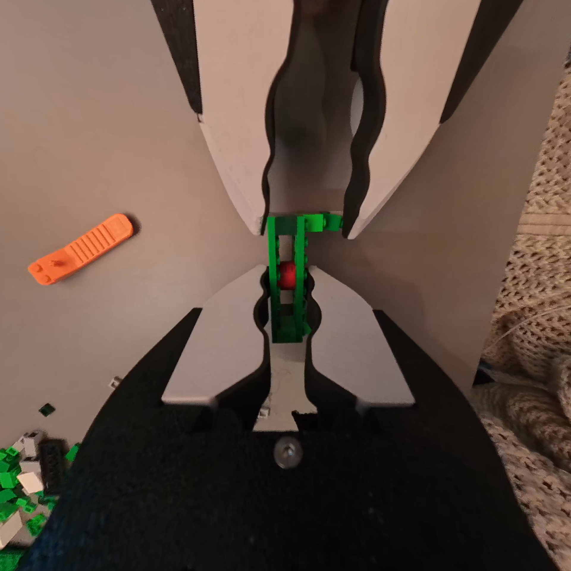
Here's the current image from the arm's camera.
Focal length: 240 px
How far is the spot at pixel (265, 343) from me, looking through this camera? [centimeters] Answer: 8.0
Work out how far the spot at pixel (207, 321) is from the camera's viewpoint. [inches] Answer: 3.5
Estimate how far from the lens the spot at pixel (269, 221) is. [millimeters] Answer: 106
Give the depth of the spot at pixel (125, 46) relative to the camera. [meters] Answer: 0.134
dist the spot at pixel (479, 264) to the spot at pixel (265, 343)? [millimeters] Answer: 159
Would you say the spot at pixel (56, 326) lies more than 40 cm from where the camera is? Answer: Nope.
